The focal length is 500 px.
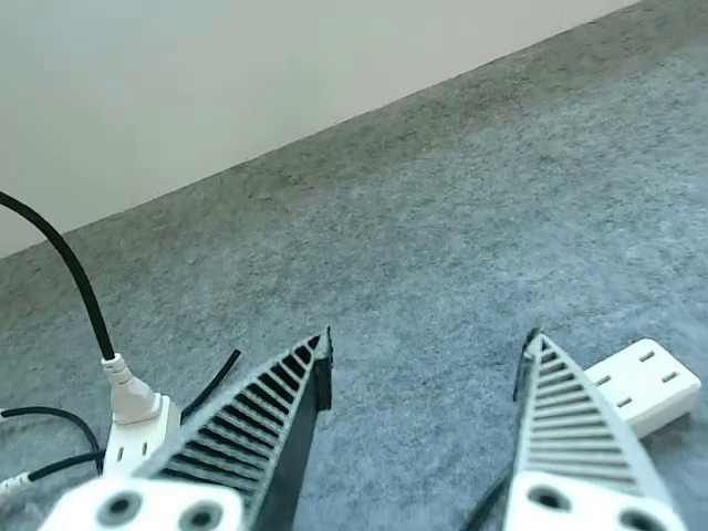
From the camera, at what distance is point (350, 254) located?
1.088ft

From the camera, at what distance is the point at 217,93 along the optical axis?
423 millimetres

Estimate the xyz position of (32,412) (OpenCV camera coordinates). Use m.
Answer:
(-0.194, 0.088, 0.302)

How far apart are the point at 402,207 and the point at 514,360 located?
5.69 inches

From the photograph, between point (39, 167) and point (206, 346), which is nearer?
point (206, 346)

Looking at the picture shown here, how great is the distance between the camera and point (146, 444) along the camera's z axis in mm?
245

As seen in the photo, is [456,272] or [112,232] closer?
[456,272]

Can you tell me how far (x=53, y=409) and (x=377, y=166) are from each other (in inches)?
10.83

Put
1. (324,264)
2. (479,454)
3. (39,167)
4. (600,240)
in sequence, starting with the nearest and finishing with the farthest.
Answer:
(479,454) → (600,240) → (324,264) → (39,167)

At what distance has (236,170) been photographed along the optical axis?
45.4cm

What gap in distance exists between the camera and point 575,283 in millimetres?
267

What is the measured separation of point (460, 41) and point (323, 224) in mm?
224

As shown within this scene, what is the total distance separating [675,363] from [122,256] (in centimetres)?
37.8

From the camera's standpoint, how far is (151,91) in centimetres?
41.0

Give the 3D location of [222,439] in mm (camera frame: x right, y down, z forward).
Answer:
(-24, 31, 90)

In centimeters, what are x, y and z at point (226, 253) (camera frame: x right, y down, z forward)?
(-9.4, -0.9, 37.0)

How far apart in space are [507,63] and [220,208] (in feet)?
0.938

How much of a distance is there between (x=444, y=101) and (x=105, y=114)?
0.284 meters

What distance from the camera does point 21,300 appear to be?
0.400 metres

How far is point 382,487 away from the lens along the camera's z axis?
222 millimetres

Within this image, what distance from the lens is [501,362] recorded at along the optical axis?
0.812 feet

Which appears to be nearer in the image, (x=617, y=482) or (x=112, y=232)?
(x=617, y=482)

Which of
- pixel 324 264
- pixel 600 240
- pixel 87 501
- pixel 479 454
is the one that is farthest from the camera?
pixel 324 264
